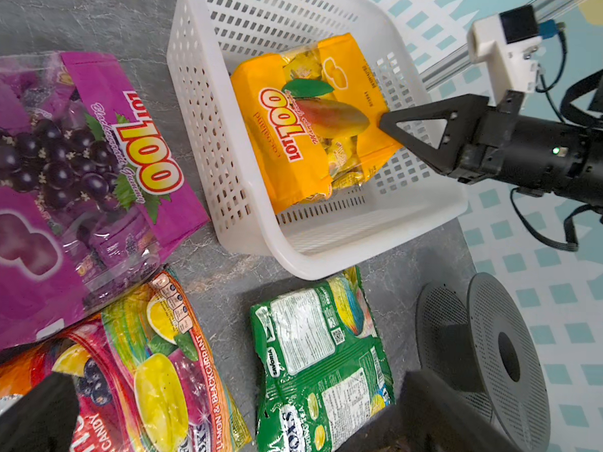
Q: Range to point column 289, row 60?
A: about 33.1cm
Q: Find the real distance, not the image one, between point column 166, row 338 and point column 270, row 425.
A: about 11.9cm
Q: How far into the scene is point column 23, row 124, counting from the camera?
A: about 15.6cm
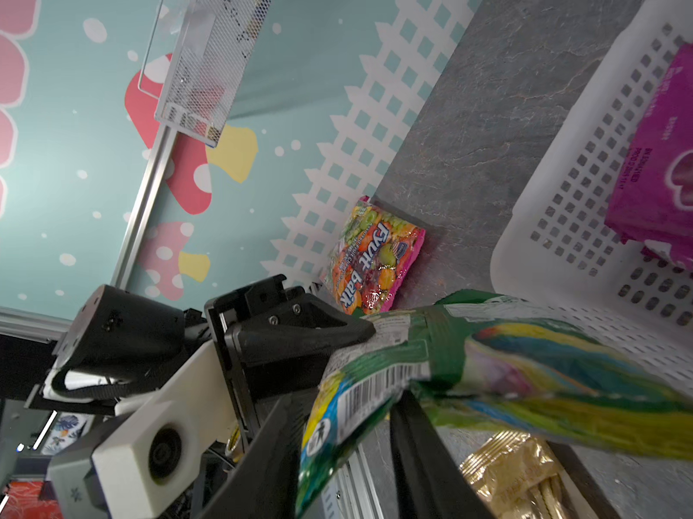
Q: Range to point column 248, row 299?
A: about 19.8cm
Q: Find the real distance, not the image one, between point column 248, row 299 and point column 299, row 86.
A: about 51.2cm
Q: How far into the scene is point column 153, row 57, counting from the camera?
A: about 48.9cm
